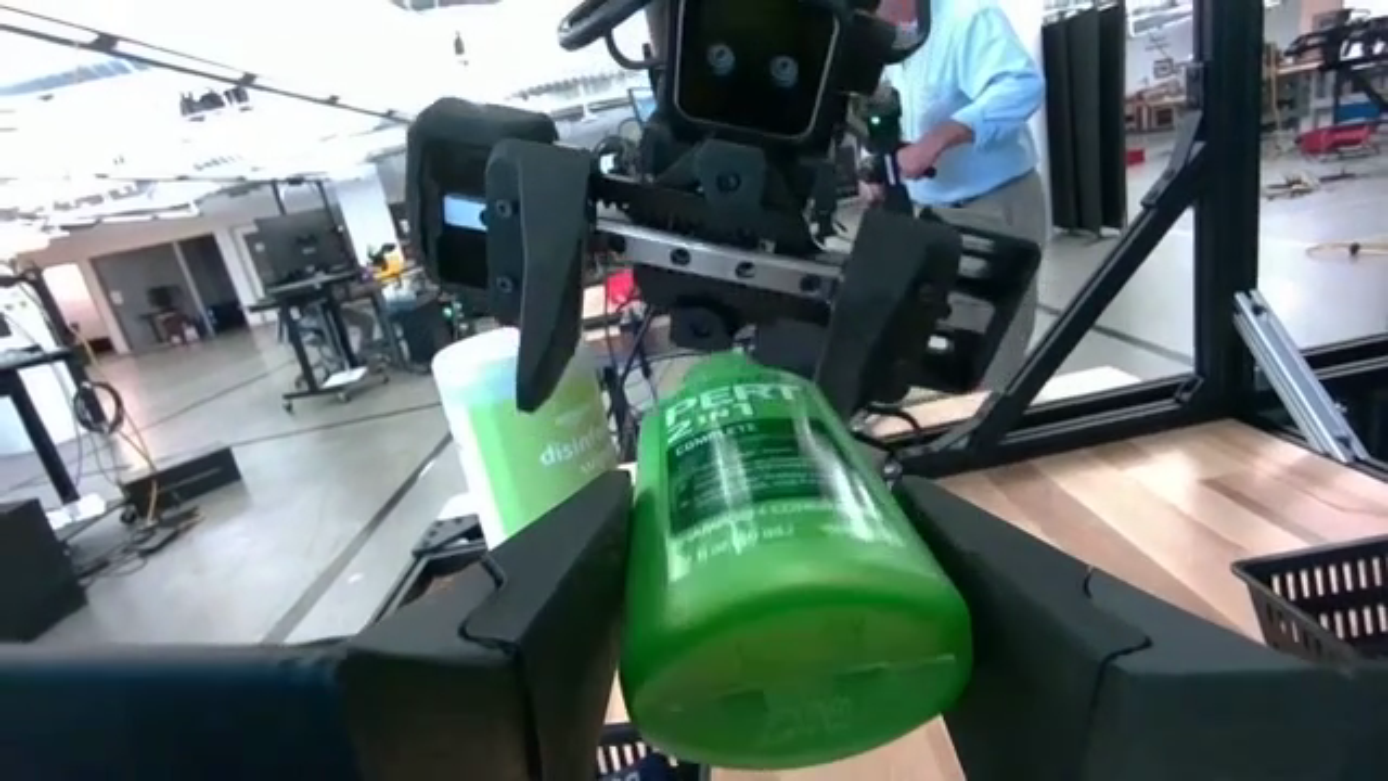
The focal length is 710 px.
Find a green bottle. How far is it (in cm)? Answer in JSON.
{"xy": [797, 641], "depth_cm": 7.2}
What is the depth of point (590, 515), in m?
0.089
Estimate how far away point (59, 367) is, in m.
4.055
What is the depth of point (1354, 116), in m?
4.394
